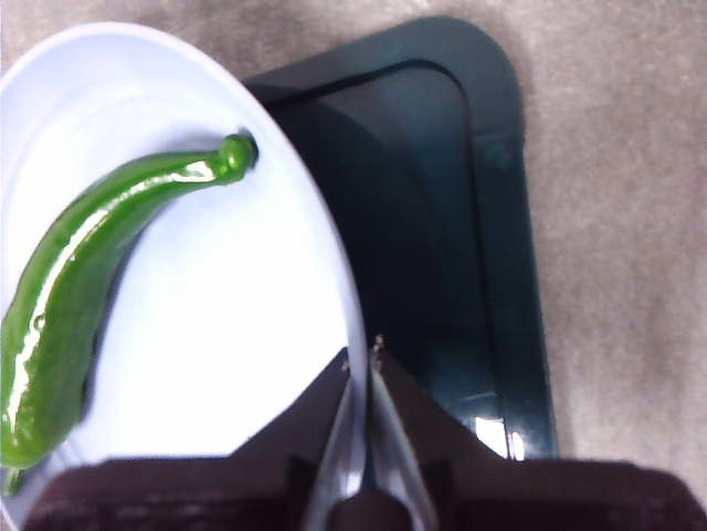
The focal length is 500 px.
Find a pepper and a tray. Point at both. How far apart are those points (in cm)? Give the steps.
Pepper: at (77, 300), depth ≈ 17.1 cm
Tray: at (464, 221), depth ≈ 13.7 cm
Difference across the image ≈ 12.7 cm
Depth difference = 17.1 - 13.7 = 3.4 cm
Total distance = √(difference across the image² + depth difference²) = √(12.7² + 3.4²) = 13.1 cm
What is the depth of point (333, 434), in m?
0.089
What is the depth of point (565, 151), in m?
0.127
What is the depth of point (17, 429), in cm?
18.0
